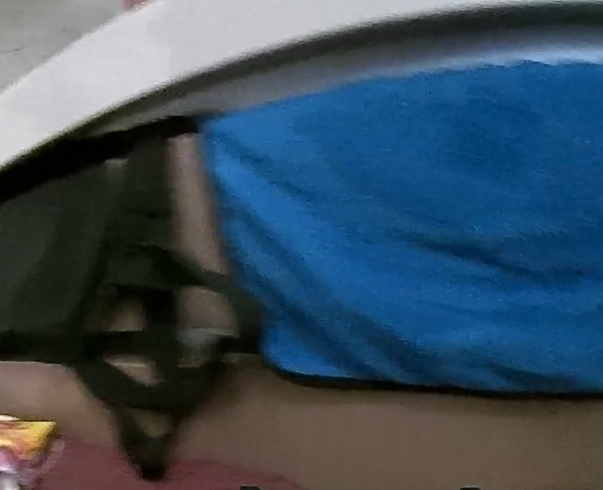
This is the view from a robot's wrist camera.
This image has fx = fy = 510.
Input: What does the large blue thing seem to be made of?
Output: Fabric
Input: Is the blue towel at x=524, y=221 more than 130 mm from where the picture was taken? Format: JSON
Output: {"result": true}
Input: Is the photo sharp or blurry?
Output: Somewhat blurry
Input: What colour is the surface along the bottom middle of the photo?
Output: Brownish beige
